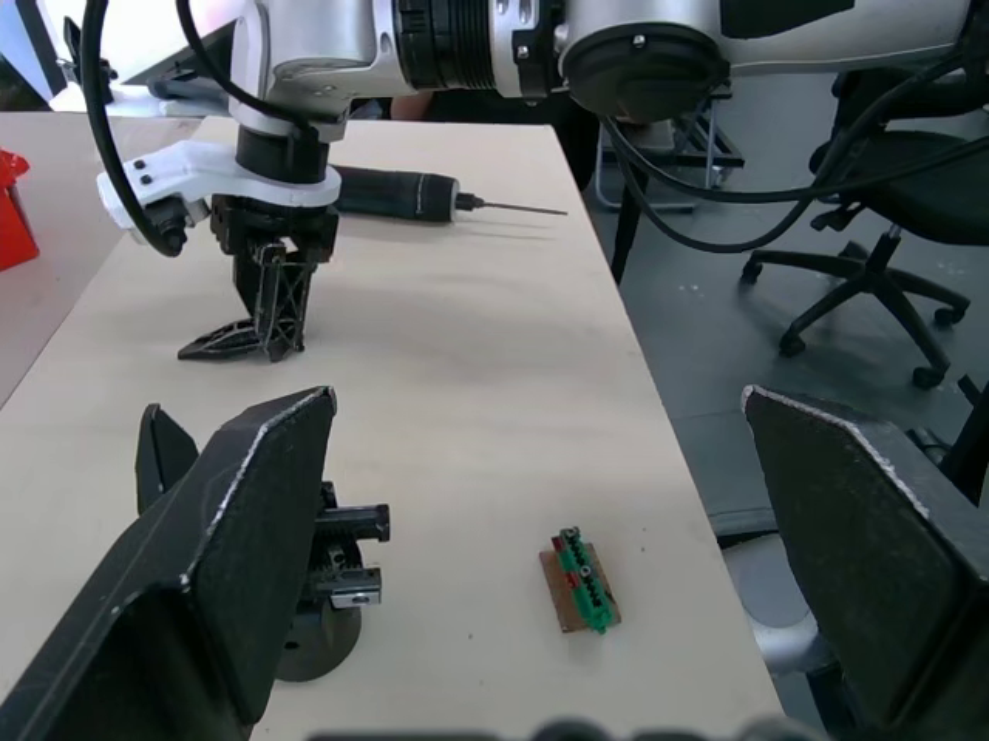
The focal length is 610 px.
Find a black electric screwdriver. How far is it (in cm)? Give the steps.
Pixel: (410, 196)
Endpoints: (447, 223), (452, 178)
Size in pixels = √((452 − 447)² + (223 − 178)²) = 45 px
Actual size ≈ 3.7 cm
Distance from the camera = focal length × actual size ÷ size in pixels = 610 × 3.7 ÷ 45 = 50.2 cm
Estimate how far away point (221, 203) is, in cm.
32.9
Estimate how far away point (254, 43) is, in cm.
28.8
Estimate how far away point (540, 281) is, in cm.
46.5
